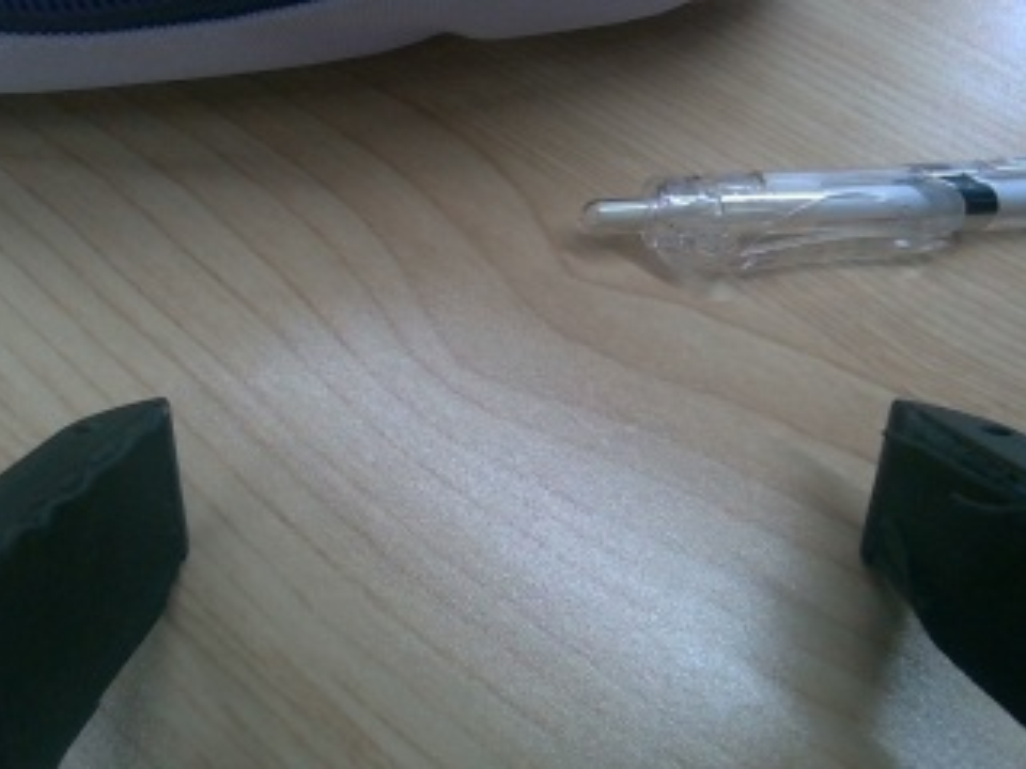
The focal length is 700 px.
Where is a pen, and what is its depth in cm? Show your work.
Location: (732, 222)
Edge pixels: (861, 170), (866, 256)
Size in pixels = √((866 − 861)² + (256 − 170)²) = 86 px
Actual size ≈ 1.4 cm
Depth = focal length × actual size / size in pixels = 700 × 1.4 / 86 = 11.4 cm
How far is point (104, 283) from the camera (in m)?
0.12
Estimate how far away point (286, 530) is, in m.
0.10
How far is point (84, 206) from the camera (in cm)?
12.2
